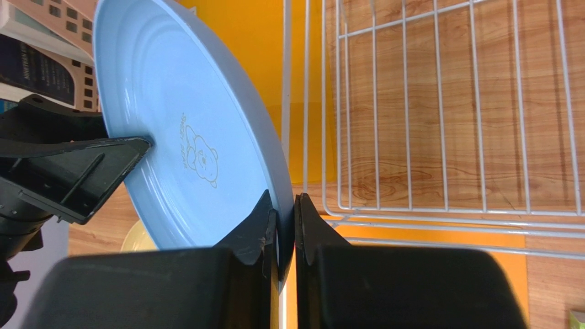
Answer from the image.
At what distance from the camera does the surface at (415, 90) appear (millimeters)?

Somewhere near 304 mm.

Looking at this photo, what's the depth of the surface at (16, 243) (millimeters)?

263 mm.

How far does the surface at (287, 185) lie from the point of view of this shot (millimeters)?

116 mm, roughly.

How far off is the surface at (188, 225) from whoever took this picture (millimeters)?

Somewhere near 233 mm.

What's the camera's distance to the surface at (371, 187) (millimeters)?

Somewhere near 322 mm.

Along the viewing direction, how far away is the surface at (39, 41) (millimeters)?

The camera is 423 mm from the surface at (39, 41).

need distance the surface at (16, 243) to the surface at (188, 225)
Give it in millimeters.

Roughly 170 mm.

